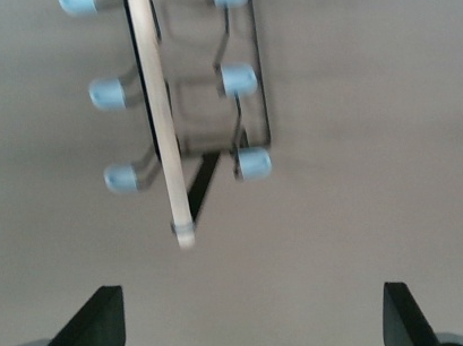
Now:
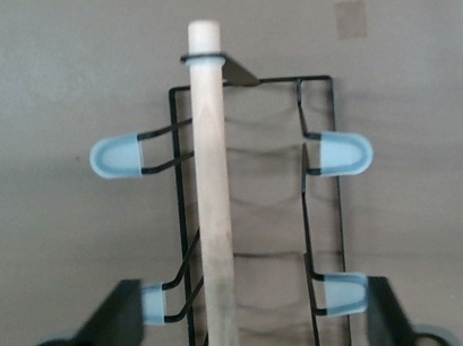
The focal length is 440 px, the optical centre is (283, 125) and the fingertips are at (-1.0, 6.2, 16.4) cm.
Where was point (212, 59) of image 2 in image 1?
out of view
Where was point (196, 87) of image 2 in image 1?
out of view
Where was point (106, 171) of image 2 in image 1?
[71, 11]
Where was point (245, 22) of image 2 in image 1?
out of view
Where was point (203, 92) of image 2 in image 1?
out of view
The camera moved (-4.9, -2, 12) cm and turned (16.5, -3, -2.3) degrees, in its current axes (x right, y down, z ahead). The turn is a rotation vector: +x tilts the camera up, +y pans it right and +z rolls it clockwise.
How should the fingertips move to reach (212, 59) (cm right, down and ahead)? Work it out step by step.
Same point in image 1: out of view, so can't triangulate
Depth ~ 17.8 cm
Right of the camera = (x - centre x) * depth / focal length = (212 - 283) * 17.8 / 440 = -2.9 cm
Down from the camera = (y - centre y) * depth / focal length = (59 - 125) * 17.8 / 440 = -2.7 cm
Offset = (right, down, depth) - fingertips = (-2.9, -2.7, 17.8) - (-1.0, 6.2, 16.4) = (-1.9, -8.9, 1.4) cm
Would the fingertips close on that exact spot? no
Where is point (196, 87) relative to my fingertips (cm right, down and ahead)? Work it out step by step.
Same point in image 1: out of view, so can't triangulate
Depth ~ 17.9 cm
Right of the camera = (x - centre x) * depth / focal length = (196 - 283) * 17.9 / 440 = -3.5 cm
Down from the camera = (y - centre y) * depth / focal length = (87 - 125) * 17.9 / 440 = -1.5 cm
Offset = (right, down, depth) - fingertips = (-3.5, -1.5, 17.9) - (-1.0, 6.2, 16.4) = (-2.5, -7.7, 1.5) cm
Would the fingertips close on that exact spot? no
